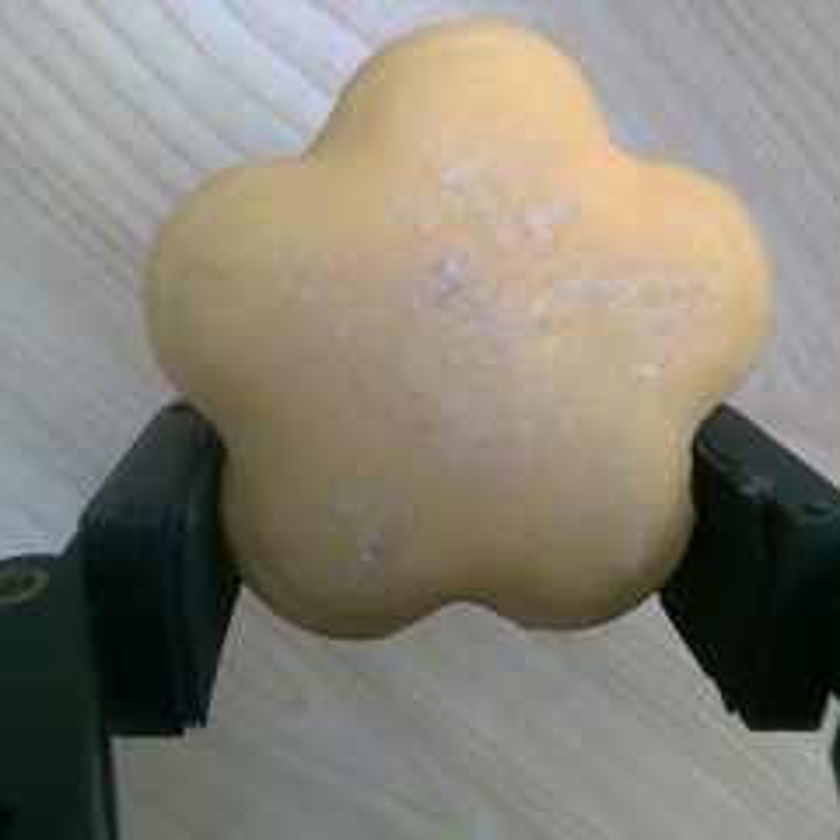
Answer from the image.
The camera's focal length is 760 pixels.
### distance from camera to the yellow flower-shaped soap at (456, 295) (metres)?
0.066 metres

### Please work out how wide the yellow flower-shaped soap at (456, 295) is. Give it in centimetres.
5.8 centimetres

